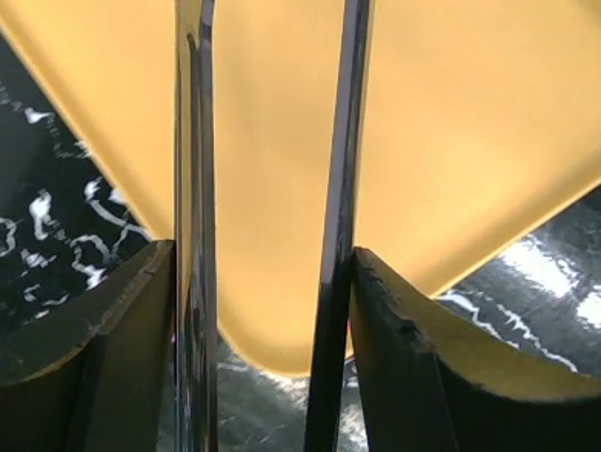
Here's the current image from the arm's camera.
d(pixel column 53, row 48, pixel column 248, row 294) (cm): 15.3
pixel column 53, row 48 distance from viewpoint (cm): 28.2
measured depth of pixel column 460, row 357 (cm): 8.4
